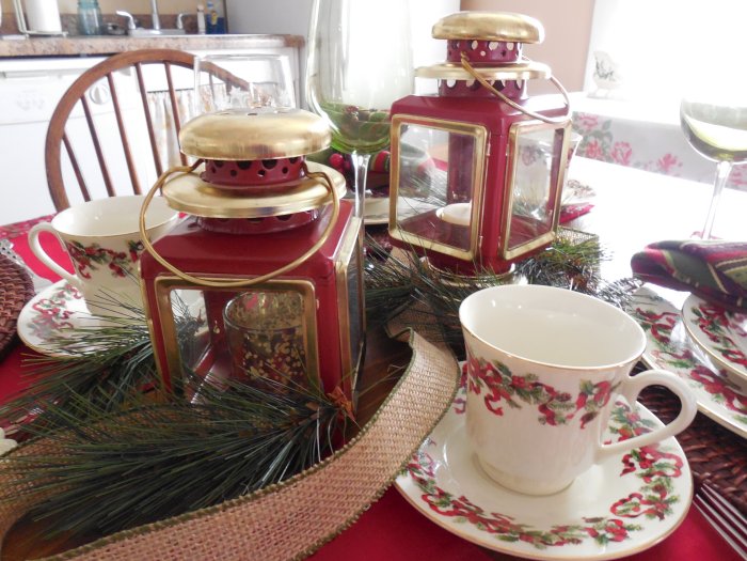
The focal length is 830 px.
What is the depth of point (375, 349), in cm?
53.1
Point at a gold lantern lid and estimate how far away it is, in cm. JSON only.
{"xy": [257, 202], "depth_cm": 40.0}
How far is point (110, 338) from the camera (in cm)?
49.5
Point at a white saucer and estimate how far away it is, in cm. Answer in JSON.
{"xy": [561, 515], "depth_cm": 41.2}
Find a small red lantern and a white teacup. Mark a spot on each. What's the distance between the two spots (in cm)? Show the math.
Small red lantern: at (258, 258), depth ≈ 40.0 cm
White teacup: at (553, 384), depth ≈ 40.3 cm
Gap across the image ≈ 15.6 cm
Depth gap = 40.3 - 40.0 = 0.3 cm
Total distance = √(gap across the image² + depth gap²) = √(15.6² + 0.3²) = 15.6 cm
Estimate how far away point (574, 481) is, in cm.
43.9
